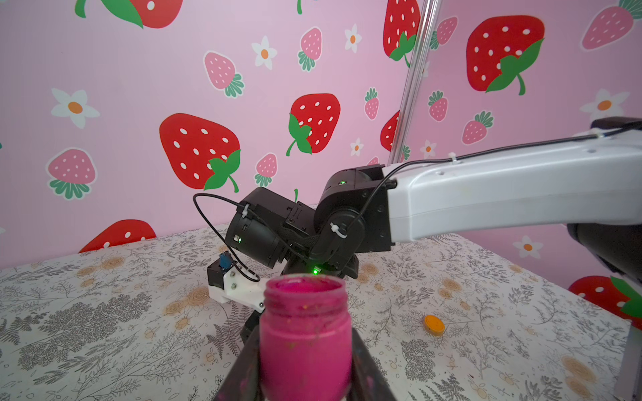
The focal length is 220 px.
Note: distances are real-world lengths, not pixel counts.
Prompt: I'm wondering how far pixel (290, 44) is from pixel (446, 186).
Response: 58.2 cm

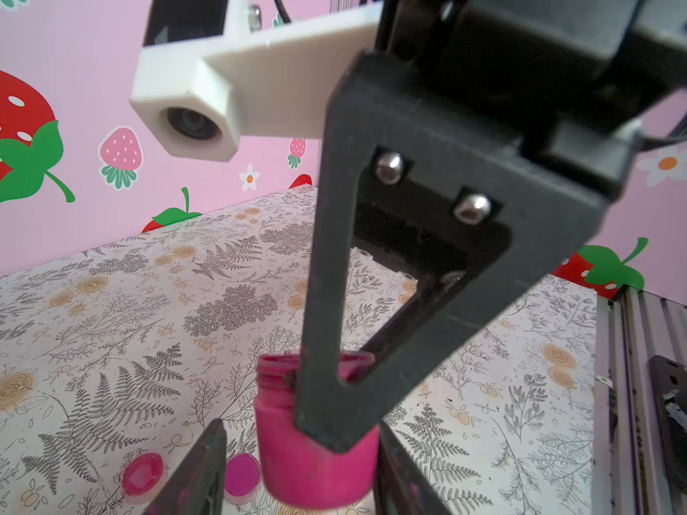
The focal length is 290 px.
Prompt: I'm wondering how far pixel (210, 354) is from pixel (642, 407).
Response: 51.7 cm

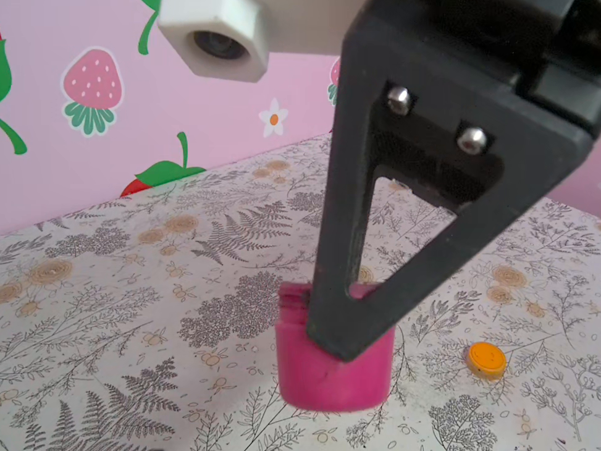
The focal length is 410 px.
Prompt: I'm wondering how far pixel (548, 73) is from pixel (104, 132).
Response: 61.5 cm

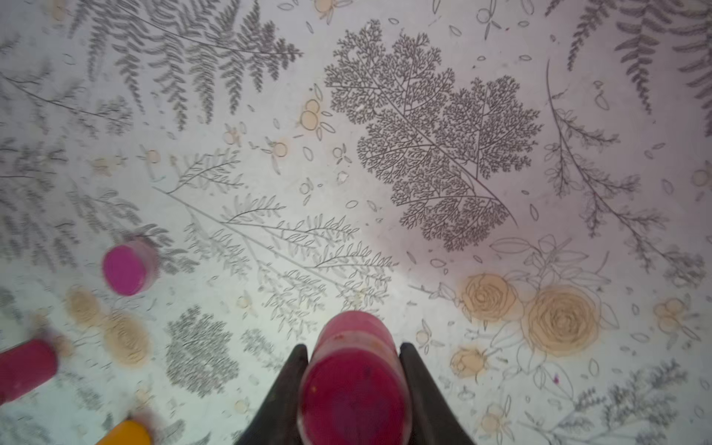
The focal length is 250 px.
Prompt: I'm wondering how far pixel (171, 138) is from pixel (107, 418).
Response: 20.8 cm

